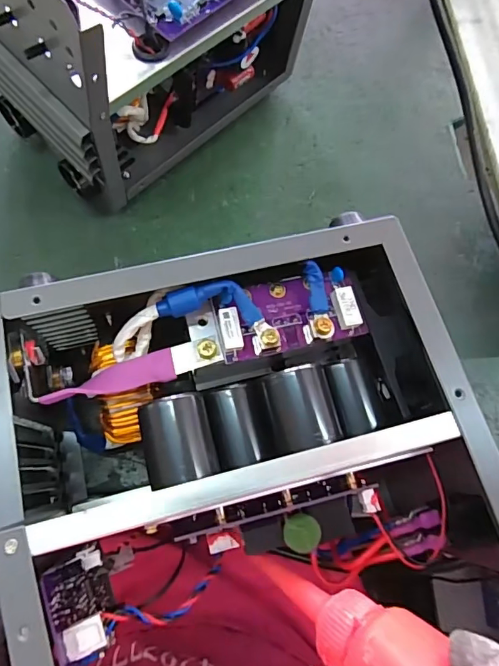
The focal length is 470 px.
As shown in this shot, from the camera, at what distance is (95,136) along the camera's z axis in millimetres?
298

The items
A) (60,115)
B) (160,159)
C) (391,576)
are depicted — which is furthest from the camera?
(391,576)

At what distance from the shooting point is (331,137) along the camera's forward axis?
0.453 meters

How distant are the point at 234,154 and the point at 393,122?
0.553 ft

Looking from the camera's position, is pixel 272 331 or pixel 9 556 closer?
pixel 9 556

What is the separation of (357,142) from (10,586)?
43.8 cm

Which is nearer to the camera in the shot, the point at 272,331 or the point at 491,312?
the point at 272,331

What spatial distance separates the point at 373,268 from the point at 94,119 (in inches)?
7.87

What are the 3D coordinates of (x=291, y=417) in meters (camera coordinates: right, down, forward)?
(0.020, 0.041, 0.243)

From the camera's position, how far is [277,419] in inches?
9.62

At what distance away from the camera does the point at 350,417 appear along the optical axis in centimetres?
26.2

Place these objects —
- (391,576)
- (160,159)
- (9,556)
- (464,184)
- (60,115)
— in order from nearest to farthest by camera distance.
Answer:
(9,556) → (60,115) → (160,159) → (464,184) → (391,576)

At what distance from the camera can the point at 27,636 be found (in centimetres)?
19.2

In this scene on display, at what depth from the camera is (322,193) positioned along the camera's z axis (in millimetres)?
436

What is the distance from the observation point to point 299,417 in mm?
242

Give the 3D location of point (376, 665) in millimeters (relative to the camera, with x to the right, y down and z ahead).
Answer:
(43, 113, 179)

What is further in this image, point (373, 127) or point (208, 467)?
point (373, 127)

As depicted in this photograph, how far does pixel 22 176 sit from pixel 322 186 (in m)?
0.280

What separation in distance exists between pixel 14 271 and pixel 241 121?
0.843ft

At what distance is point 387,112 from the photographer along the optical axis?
470mm

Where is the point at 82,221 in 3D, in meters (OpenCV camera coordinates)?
(-0.149, -0.100, 0.402)

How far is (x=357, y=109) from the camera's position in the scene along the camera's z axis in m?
0.469

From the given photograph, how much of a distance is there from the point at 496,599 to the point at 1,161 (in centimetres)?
109.1
